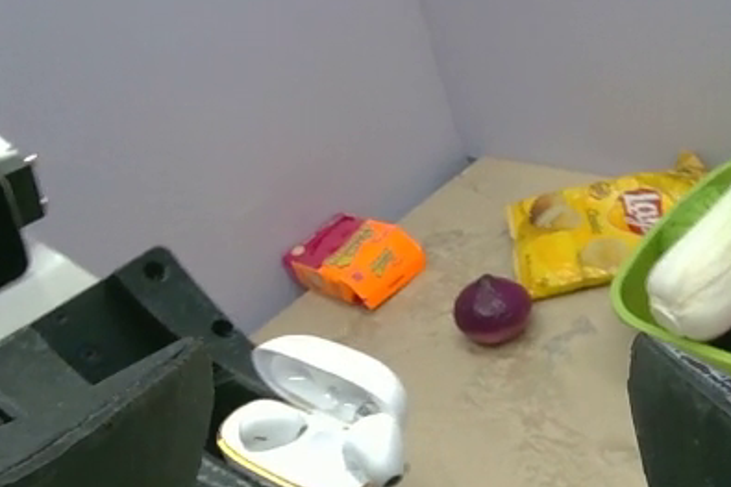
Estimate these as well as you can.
Measure how far the earbud near (371, 447) and the charging case near (322, 378) are from each other.
1) 3 cm
2) 1 cm
1
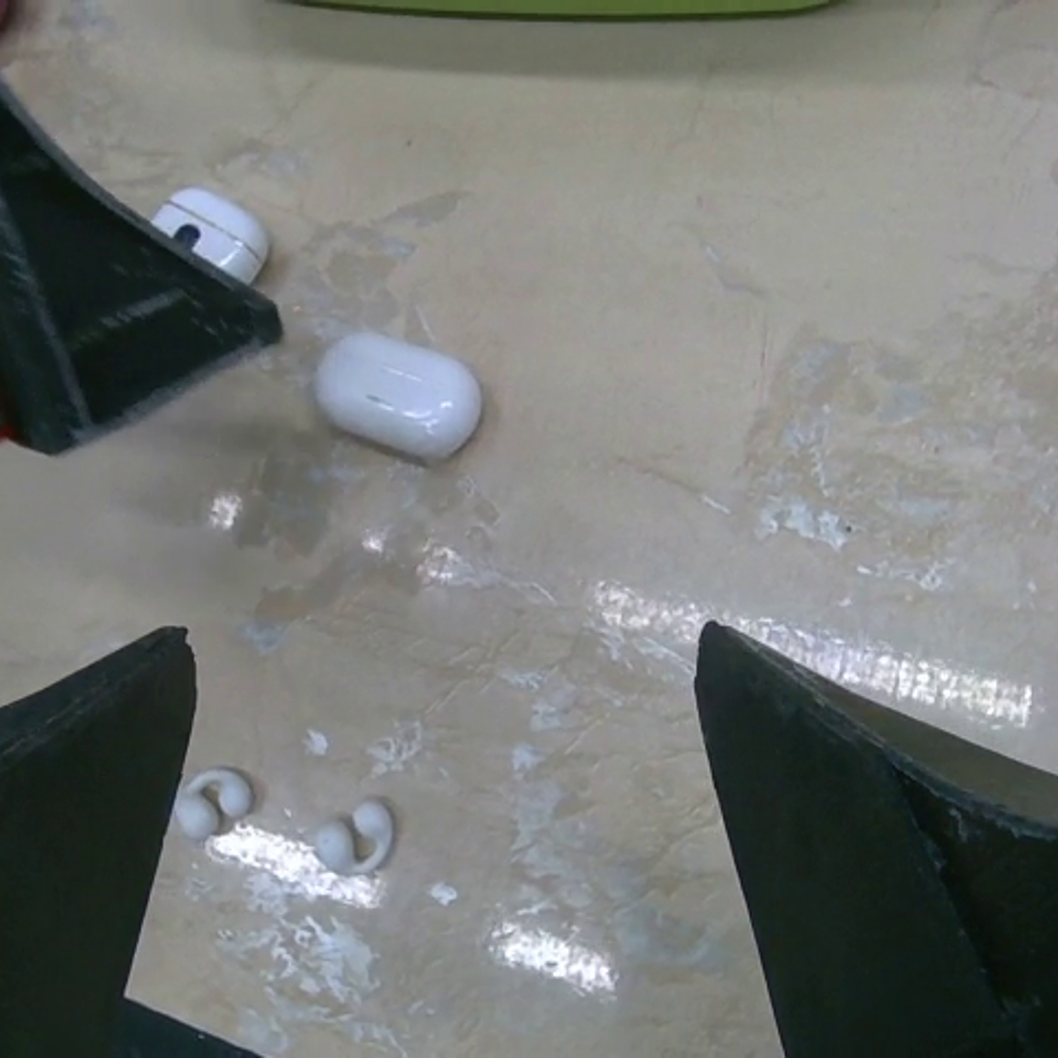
Measure how far the white capsule near (411, 397) and the white earbud near (371, 821) are from each other.
1) 15 cm
2) 47 cm
3) 27 cm
1
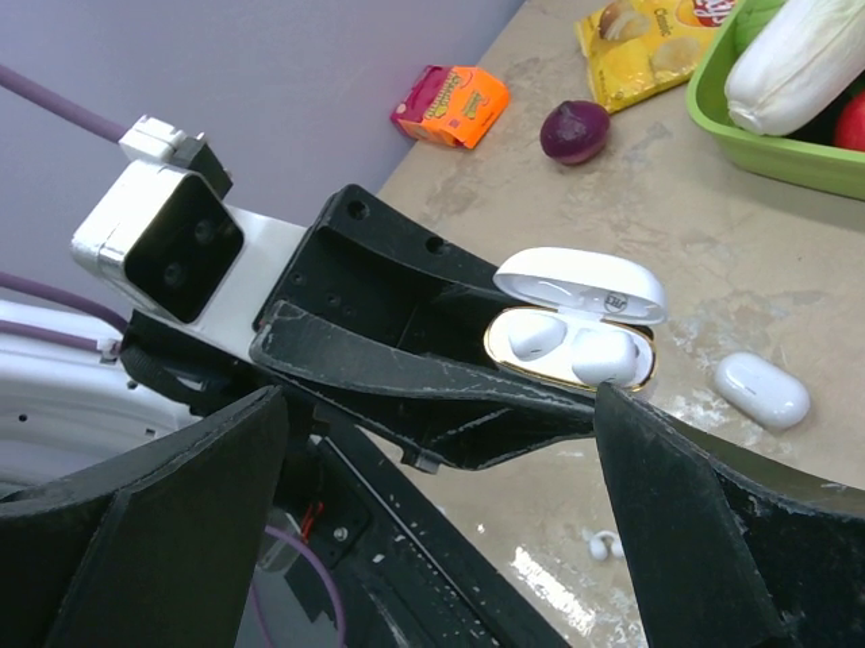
Measure how far the yellow crisp bag near (644, 46) and the white capsule near (773, 397) are from each other.
1) 20 cm
2) 43 cm
3) 29 cm
2
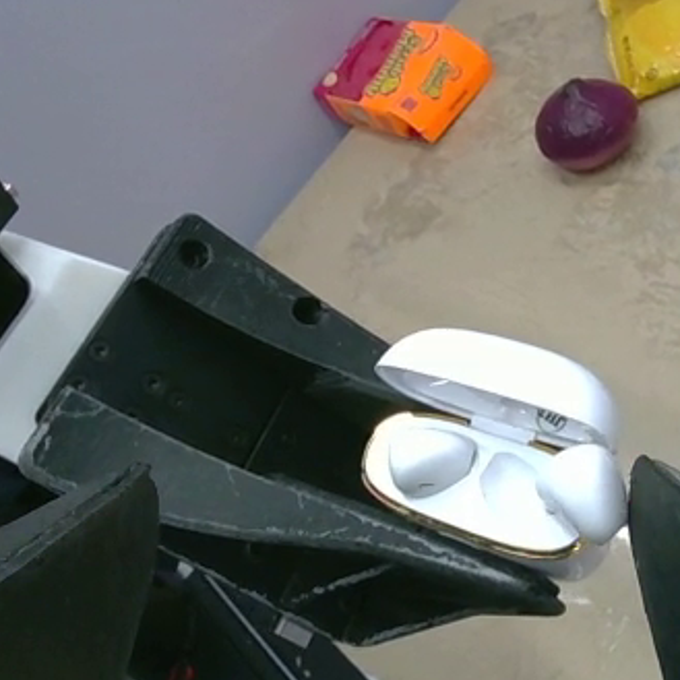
Measure how far the small white glossy charging case near (519, 399) and the earbud near (579, 482) are from each other.
1) 2 cm
2) 3 cm
1
